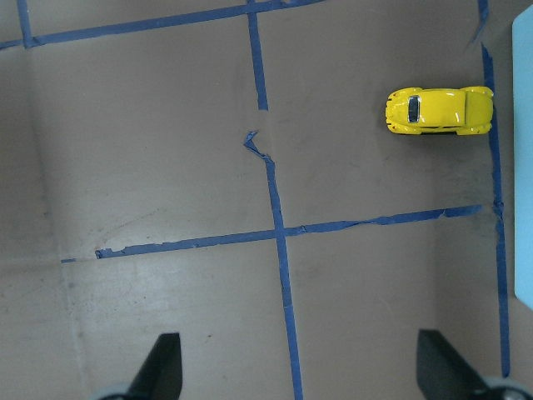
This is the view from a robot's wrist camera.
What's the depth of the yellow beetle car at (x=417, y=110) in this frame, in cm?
about 37.3 cm
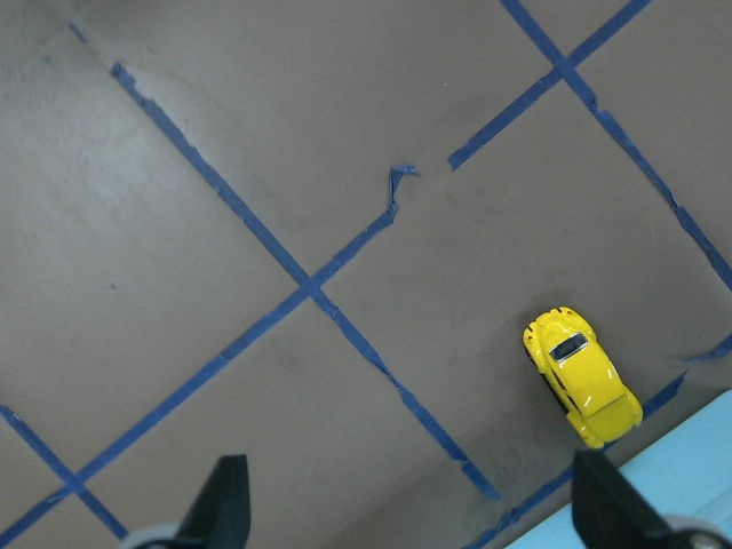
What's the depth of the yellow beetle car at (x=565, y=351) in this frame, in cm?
about 36.2 cm
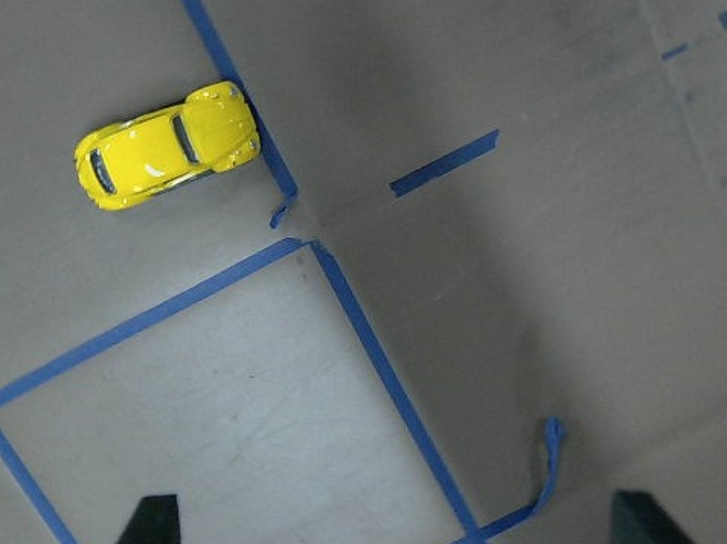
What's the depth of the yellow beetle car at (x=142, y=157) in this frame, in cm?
about 39.1 cm
